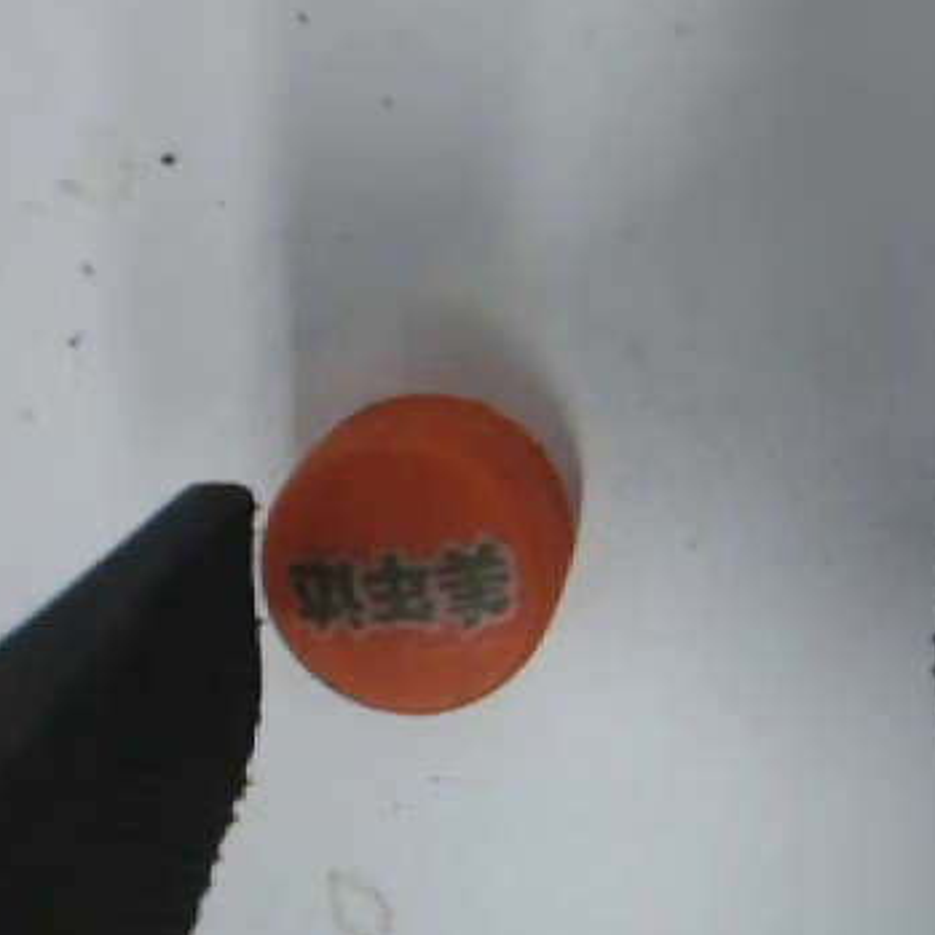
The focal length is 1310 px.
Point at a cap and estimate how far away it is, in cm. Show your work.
Position in the image: (419, 550)
Opposite edges: (330, 687), (510, 418)
Span in pixels = sqrt((510 - 330)^2 + (687 - 418)^2) = 324 px
Real span ≈ 3.1 cm
Distance = focal length * real span / span in pixels = 1310 * 3.1 / 324 = 12.5 cm
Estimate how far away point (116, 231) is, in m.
0.132
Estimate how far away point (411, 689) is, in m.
0.126
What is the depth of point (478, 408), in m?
0.129
